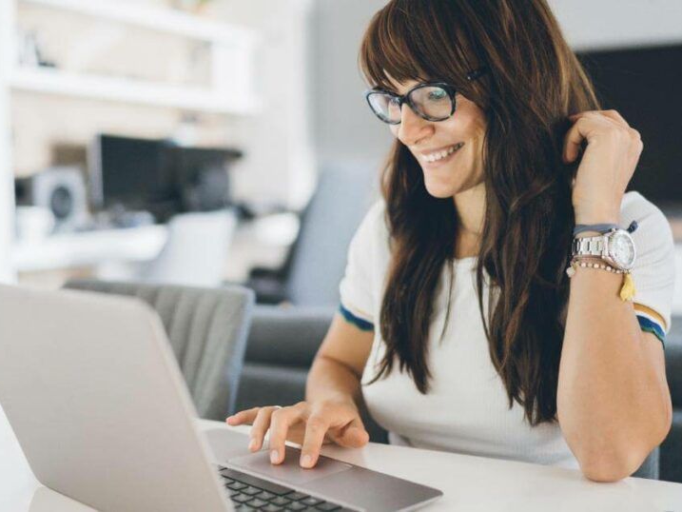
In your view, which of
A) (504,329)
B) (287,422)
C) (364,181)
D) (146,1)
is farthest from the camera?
(146,1)

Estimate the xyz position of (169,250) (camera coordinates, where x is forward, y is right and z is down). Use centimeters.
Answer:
(296, -64, -2)

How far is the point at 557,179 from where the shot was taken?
1.10m

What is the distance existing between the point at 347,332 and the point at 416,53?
46cm

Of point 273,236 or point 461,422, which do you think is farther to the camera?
point 273,236

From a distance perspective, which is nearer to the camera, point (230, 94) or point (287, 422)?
point (287, 422)

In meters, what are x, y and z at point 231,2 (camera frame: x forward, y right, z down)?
(5.22, -0.73, -1.68)

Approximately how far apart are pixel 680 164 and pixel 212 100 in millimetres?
2745

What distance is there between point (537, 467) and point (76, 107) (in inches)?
151

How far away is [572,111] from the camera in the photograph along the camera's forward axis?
3.72ft

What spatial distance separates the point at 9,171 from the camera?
10.2ft

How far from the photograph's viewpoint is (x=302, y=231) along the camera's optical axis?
11.0 ft

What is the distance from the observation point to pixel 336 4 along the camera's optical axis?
17.4ft

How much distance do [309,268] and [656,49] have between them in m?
2.60

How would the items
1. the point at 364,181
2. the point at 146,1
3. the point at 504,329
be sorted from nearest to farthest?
1. the point at 504,329
2. the point at 364,181
3. the point at 146,1

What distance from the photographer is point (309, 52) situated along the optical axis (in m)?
5.36

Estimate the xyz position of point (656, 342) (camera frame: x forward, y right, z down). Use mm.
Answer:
(985, 389, 106)

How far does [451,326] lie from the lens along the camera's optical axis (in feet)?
3.77

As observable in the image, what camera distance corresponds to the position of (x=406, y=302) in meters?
1.18

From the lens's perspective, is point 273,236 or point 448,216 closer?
point 448,216

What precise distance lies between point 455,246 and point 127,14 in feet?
10.9

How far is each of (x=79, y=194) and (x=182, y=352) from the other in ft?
8.69

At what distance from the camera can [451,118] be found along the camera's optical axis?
1.10 metres
